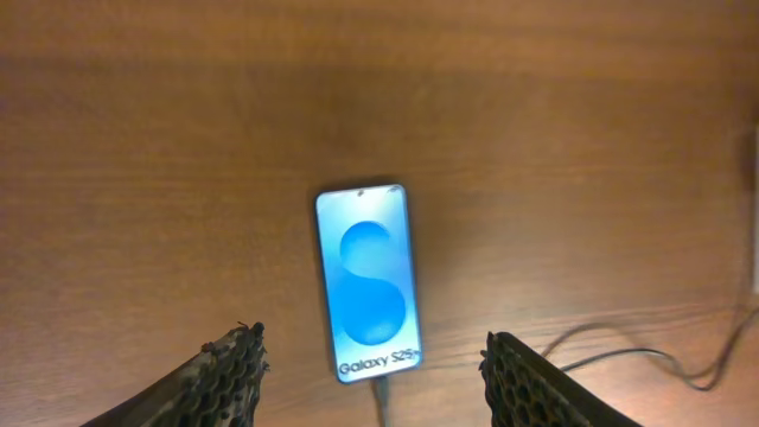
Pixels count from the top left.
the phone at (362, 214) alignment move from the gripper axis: 1.4 centimetres left, 6.3 centimetres down
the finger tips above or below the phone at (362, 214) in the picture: below
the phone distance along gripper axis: 20.6 centimetres
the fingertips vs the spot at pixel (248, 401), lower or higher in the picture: higher
